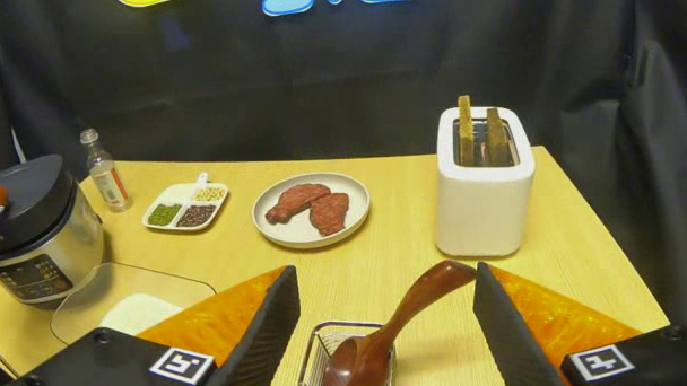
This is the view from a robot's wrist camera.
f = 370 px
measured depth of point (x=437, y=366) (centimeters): 33.6
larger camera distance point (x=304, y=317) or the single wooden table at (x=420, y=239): single wooden table at (x=420, y=239)
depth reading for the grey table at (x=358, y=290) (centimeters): Not found.
